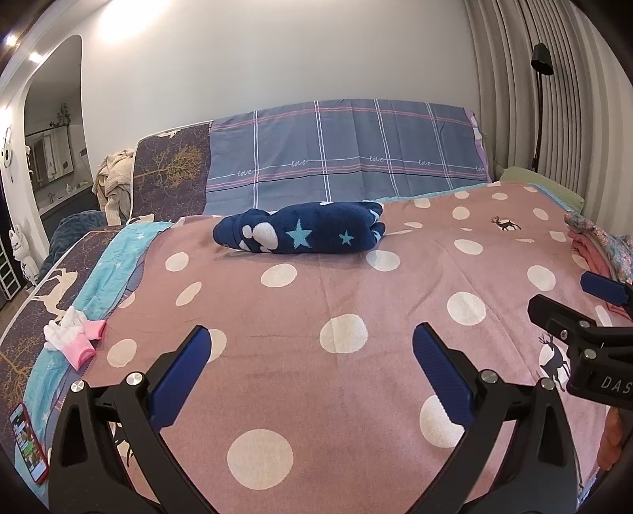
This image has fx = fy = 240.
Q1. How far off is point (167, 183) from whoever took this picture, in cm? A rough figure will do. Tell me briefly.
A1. The distance from the camera to point (167, 183) is 101 cm.

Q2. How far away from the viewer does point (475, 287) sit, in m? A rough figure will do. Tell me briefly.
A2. In camera coordinates, point (475, 287) has a depth of 0.35 m.

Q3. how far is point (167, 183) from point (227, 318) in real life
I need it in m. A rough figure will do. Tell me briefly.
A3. Point (227, 318) and point (167, 183) are 0.99 m apart.

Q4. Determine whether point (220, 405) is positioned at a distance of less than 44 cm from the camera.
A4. Yep.

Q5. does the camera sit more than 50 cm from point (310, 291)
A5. Nope.

